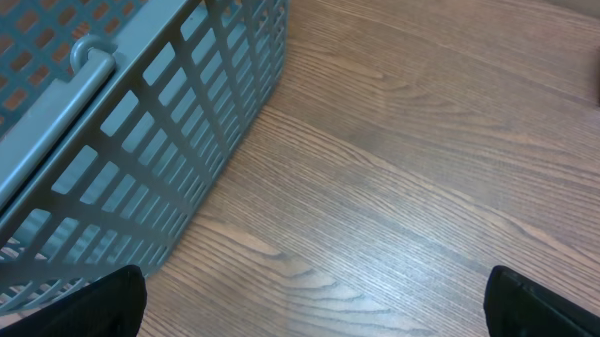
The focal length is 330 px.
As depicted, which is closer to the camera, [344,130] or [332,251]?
[332,251]

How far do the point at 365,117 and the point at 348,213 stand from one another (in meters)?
0.13

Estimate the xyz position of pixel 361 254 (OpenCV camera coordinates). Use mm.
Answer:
(71, 99, 372)

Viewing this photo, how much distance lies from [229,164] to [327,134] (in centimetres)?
13.2

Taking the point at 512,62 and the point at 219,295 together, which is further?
the point at 512,62

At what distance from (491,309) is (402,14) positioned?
1.678 feet

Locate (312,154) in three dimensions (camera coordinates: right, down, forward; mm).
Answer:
(16, -18, 417)

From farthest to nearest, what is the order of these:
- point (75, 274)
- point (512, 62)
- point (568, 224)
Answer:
point (512, 62) → point (568, 224) → point (75, 274)

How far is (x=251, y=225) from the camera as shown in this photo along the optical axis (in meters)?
0.39

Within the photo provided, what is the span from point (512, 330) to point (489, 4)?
58.0 cm

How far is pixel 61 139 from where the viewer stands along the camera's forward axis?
14.3 cm

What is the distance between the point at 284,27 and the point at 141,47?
0.716 feet

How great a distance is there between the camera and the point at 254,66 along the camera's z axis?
31.4cm

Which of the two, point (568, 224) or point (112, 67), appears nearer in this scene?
point (112, 67)

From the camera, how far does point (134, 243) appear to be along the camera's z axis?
26.8 centimetres

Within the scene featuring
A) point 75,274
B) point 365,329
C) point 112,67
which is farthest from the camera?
point 365,329

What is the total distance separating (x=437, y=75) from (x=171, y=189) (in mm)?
384

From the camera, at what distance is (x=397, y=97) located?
1.459ft

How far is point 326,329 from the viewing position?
345 mm

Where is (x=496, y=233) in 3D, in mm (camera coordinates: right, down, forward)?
(233, 77, 376)

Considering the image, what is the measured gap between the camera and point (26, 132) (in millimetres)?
131

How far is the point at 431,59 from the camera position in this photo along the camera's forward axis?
467 millimetres

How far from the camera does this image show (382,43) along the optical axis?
47.9 cm
